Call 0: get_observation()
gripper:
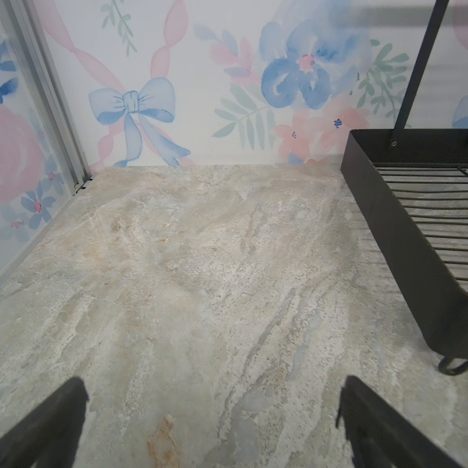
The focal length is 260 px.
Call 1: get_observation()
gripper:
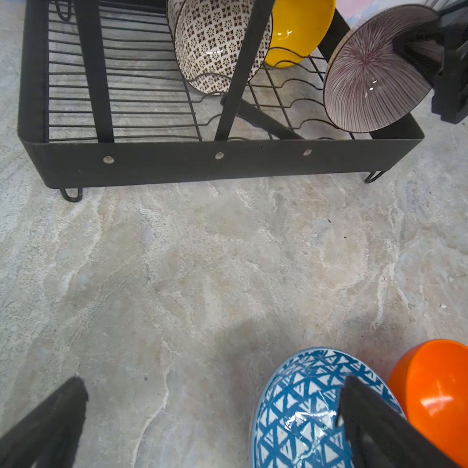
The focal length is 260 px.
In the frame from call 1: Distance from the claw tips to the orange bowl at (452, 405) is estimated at 26.3 centimeters.
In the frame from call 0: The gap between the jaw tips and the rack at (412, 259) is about 18.7 centimeters.
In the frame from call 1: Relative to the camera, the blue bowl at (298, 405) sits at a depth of 20.9 centimeters.
